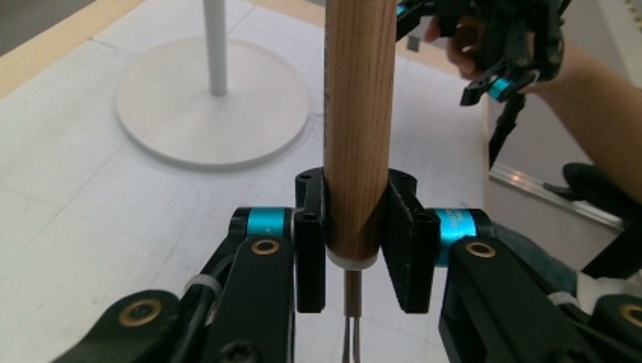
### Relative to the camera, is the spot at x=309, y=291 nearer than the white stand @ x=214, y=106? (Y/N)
Y.

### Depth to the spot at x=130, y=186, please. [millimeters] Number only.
297

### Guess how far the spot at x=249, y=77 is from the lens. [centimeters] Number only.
39.2

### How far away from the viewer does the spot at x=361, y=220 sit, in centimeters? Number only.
9.5

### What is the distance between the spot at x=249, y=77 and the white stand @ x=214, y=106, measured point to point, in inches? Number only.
2.5

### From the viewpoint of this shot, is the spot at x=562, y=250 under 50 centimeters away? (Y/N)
N.

